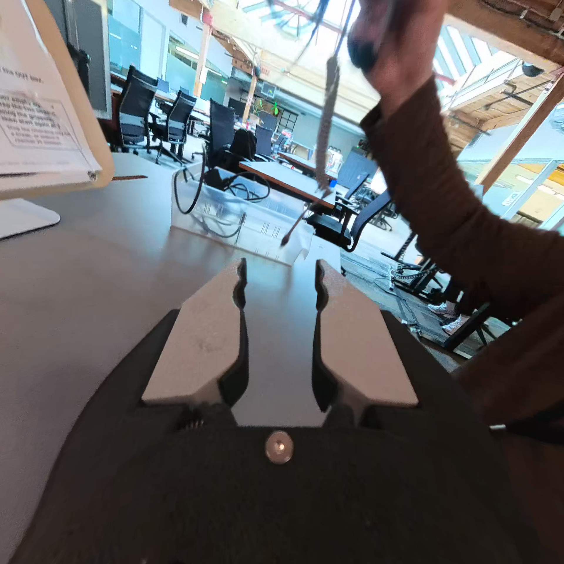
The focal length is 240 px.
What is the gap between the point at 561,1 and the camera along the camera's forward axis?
102.41 inches

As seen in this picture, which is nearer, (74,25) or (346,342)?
(346,342)

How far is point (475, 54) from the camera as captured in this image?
13.684 feet

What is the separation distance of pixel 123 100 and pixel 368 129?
2724 mm

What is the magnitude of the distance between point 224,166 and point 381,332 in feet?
7.317

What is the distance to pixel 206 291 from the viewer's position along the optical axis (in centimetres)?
10.2

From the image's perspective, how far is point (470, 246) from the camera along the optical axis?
1.195 ft

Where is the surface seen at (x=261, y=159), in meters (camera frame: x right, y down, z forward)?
(-0.205, -1.236, 2.380)

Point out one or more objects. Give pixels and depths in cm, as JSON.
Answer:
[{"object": "bench", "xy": [91, 274], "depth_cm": 29.4}]

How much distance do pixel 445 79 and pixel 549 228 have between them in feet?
12.141

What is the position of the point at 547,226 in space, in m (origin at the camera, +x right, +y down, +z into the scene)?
(4.220, -0.877, 3.767)

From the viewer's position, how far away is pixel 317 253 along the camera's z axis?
2.156 feet

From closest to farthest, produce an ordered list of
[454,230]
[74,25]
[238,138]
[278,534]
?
[278,534]
[454,230]
[74,25]
[238,138]

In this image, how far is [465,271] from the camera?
38.0 centimetres

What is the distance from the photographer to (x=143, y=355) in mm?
74

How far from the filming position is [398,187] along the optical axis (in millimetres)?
342

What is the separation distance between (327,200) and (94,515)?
182.7cm
